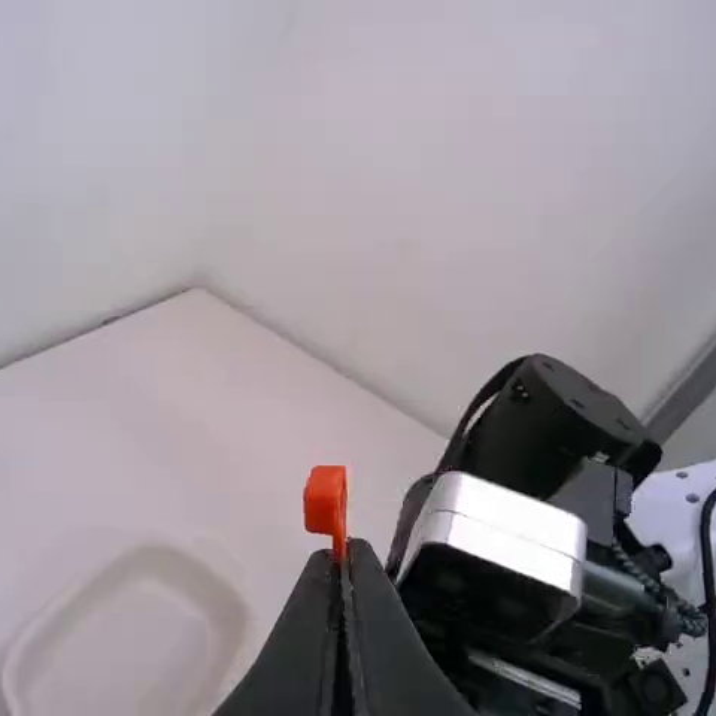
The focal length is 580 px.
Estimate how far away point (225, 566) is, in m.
0.592
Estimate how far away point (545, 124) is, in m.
0.832
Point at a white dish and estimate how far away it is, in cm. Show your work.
Location: (140, 640)
Endpoints: (24, 629), (243, 629)
Apparent size = 243 − 24 = 219 px
Real size ≈ 17.2 cm
Depth = focal length × real size / apparent size = 580 × 17.2 / 219 = 45.6 cm
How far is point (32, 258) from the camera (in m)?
0.657
